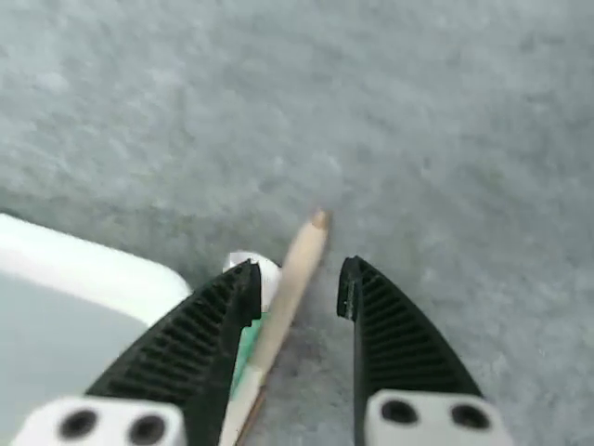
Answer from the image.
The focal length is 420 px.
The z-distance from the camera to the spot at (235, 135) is 14.2 centimeters.
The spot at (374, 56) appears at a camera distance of 13.1 centimeters.
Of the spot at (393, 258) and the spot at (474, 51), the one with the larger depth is the spot at (393, 258).
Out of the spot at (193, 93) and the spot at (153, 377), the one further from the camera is the spot at (193, 93).
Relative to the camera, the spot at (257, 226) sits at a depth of 15.3 centimeters.
